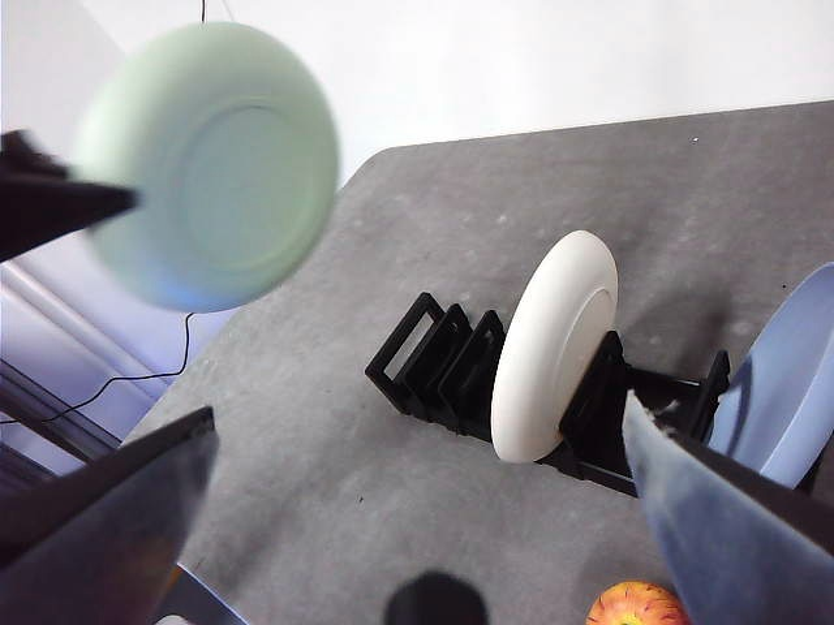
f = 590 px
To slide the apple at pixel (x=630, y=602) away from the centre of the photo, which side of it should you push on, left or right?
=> left
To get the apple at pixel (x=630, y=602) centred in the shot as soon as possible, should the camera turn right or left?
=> right
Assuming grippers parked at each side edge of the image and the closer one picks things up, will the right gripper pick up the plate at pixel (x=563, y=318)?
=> yes
